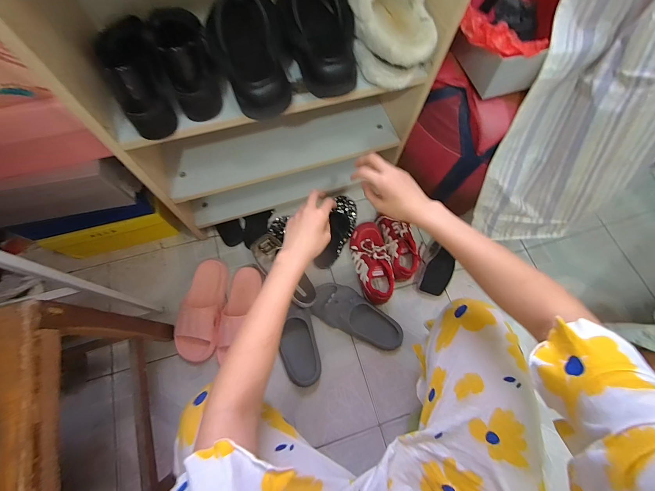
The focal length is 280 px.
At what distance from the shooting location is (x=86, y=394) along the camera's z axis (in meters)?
0.710

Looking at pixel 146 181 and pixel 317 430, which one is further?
pixel 317 430

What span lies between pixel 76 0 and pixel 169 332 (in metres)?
0.669

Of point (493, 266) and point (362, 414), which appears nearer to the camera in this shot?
point (493, 266)

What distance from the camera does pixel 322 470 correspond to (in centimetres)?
43.4

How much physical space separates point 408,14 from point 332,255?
0.555m

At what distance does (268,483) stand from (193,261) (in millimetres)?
690

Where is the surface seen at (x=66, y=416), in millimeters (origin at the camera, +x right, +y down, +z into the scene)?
(-628, 413, 681)

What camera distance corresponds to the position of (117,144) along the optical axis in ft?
1.494

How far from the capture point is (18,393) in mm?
332

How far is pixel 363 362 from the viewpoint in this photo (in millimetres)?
749

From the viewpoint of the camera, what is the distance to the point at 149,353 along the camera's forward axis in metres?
0.709

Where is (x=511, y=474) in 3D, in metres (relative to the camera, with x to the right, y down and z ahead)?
(0.254, 0.317, 0.391)

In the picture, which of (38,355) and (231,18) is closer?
(38,355)

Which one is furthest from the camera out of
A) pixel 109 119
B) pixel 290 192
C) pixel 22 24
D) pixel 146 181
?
pixel 290 192

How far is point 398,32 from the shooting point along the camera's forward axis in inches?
18.83

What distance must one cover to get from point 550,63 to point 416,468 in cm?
69.7

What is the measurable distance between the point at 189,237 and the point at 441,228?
71.3 cm

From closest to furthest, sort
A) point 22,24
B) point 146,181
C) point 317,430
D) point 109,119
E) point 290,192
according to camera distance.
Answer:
point 22,24
point 109,119
point 146,181
point 317,430
point 290,192

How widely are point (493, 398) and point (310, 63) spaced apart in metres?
0.592

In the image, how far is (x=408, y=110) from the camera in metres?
0.646

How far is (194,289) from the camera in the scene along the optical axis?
74.0 cm

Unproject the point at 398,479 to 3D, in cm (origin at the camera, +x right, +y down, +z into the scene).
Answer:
(11.8, 38.9, 46.9)
